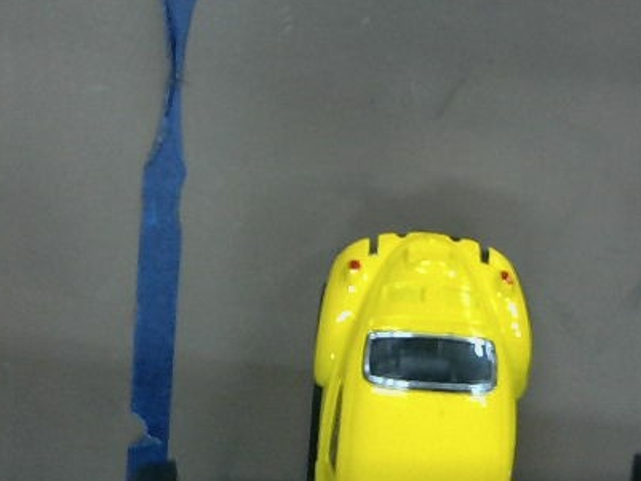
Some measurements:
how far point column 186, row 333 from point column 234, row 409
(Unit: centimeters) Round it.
2 cm
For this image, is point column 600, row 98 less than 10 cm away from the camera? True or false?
false
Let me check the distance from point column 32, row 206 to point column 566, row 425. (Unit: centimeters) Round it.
14 cm
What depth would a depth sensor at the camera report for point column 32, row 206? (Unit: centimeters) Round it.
18 cm
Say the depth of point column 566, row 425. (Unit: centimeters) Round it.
18 cm
